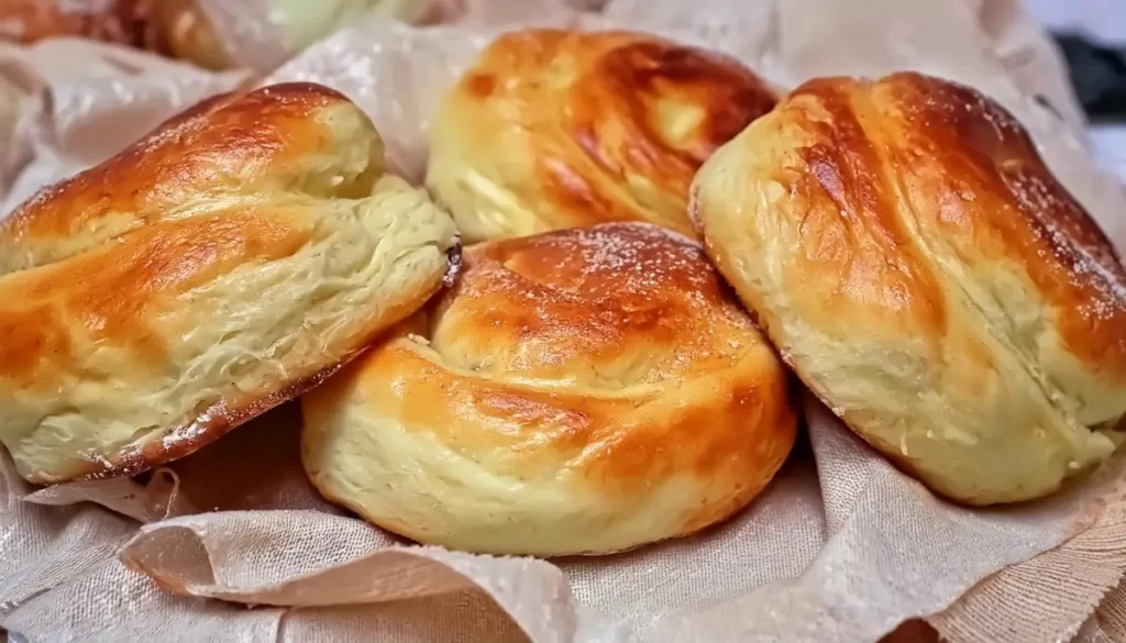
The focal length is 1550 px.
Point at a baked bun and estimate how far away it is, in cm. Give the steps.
Pixel: (559, 402)
Edge pixels: (301, 450), (782, 365)
Apparent size = sqrt((782 - 301)^2 + (450 - 365)^2) = 488 px
Real size: about 9.9 cm
Depth = focal length * real size / apparent size = 1550 * 9.9 / 488 = 31.4 cm
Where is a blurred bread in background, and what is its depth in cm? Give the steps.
Pixel: (584, 131)
Edge pixels: (429, 165), (770, 90)
Apparent size = sqrt((770 - 429)^2 + (165 - 90)^2) = 349 px
Real size: about 8.8 cm
Depth = focal length * real size / apparent size = 1550 * 8.8 / 349 = 39.1 cm
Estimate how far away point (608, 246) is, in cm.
34.6
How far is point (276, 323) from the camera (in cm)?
30.2
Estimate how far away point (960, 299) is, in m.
0.320
